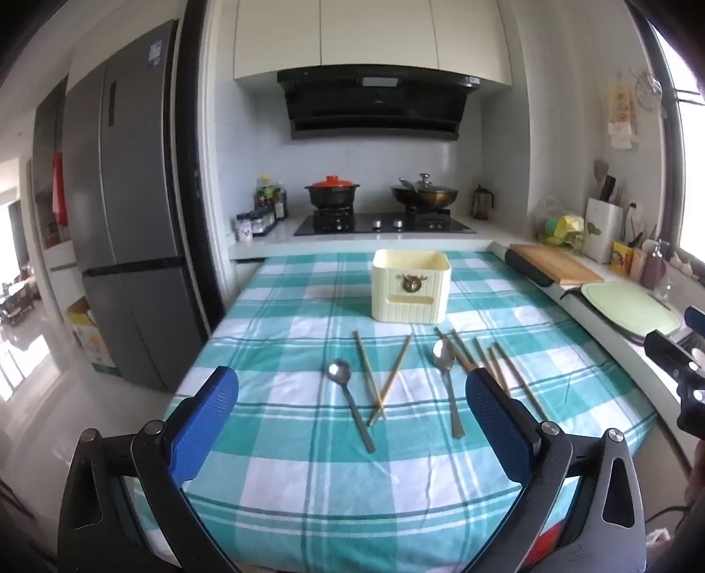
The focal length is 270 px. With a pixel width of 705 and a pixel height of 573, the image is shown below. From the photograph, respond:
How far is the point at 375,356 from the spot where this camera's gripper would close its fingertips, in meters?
0.36

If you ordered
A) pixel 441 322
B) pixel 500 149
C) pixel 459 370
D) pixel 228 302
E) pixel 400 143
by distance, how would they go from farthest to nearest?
pixel 400 143, pixel 500 149, pixel 228 302, pixel 441 322, pixel 459 370

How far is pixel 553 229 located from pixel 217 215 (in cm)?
130.2

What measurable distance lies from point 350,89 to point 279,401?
1294mm

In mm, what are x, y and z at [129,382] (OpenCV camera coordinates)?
(-1440, 590, 1266)

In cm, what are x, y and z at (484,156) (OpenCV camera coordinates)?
(77.1, -77.6, 128.8)

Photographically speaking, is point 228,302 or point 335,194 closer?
point 228,302

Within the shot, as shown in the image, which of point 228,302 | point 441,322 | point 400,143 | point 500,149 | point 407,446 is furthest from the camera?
point 400,143

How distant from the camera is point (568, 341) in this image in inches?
18.06

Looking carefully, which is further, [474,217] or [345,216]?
[474,217]

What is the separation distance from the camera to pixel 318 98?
3.443 feet

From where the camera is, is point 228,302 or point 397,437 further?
point 228,302

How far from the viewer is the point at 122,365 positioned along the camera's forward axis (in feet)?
3.92

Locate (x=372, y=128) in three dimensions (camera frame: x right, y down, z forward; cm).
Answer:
(11.3, -82.6, 119.4)

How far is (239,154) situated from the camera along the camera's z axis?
1.04m

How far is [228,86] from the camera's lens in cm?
79.4

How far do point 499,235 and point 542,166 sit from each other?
0.40 meters

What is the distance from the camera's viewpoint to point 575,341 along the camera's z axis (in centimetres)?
45.2

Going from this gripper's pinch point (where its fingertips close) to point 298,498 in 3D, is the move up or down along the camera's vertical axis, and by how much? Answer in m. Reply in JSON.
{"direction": "down", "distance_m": 0.201}

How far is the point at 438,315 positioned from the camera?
1.823 feet

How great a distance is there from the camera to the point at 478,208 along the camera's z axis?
4.411ft

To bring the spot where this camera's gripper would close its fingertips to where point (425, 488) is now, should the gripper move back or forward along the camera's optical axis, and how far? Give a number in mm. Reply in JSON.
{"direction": "forward", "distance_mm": 115}

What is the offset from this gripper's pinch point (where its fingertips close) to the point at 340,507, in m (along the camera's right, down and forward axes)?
(-0.010, 0.203, 0.100)

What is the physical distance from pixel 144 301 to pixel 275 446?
1.10m

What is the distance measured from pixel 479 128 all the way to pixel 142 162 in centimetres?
170.1

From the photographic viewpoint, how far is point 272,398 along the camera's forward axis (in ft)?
1.29

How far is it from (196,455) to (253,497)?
0.26m
